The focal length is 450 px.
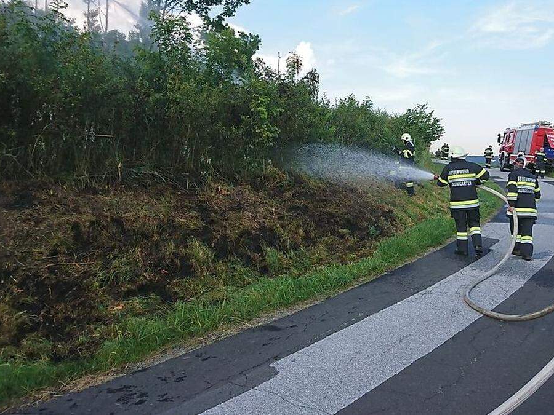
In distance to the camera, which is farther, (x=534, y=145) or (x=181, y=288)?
(x=534, y=145)

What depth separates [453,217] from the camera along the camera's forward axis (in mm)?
7437

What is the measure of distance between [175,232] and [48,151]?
1.86 m

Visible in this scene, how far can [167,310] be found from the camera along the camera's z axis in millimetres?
4599

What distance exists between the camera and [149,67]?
23.2ft

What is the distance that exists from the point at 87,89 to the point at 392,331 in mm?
4766

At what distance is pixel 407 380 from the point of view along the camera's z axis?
3.31 metres

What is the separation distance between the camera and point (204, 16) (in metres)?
16.7

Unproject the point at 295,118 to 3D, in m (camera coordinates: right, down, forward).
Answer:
(0.38, -1.82, 9.12)

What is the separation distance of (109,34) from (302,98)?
3.84 m

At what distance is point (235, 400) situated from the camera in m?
3.13

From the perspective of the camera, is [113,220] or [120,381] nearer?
[120,381]

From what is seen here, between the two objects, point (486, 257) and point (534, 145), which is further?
point (534, 145)

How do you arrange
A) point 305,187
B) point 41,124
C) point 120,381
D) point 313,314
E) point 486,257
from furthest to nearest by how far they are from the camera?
point 305,187
point 486,257
point 41,124
point 313,314
point 120,381

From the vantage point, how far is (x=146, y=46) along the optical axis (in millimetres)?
7761

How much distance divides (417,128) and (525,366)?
2198cm

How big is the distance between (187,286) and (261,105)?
4.21 metres

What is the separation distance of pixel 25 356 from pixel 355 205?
20.6 ft

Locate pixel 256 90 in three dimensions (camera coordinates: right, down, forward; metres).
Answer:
(-0.37, -2.15, 8.26)

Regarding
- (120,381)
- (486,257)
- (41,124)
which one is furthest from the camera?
(486,257)

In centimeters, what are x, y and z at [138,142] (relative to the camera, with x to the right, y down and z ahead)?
(-205, -96, 682)

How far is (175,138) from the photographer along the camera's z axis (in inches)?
282

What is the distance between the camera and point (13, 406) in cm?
318
